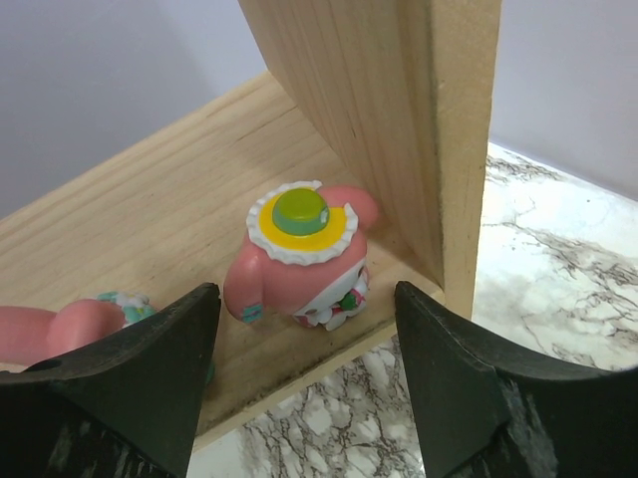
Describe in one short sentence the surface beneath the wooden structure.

It is a white surface with a dark, marble-like pattern.

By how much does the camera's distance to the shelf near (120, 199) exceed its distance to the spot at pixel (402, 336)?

It's 100 millimetres farther away.

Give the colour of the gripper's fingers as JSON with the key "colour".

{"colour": "black"}

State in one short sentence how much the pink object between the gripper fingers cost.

I can't tell its price from the photo.

